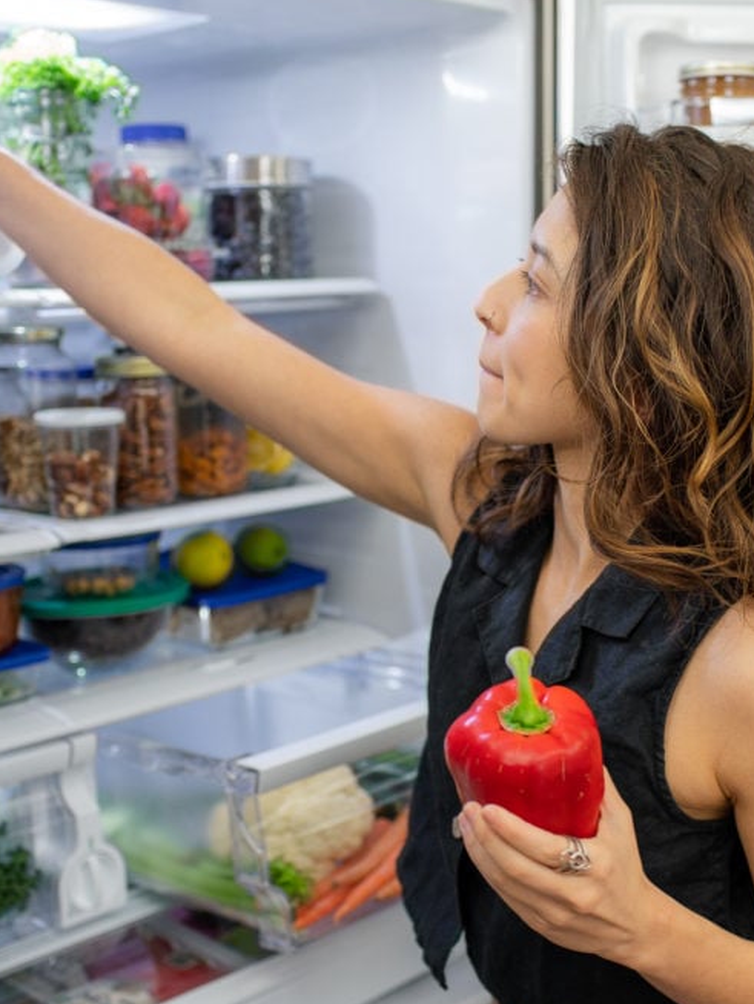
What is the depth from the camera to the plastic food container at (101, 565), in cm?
154.0
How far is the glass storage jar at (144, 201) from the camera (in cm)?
153.3
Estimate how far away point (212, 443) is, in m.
1.593
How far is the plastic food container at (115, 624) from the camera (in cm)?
154.1
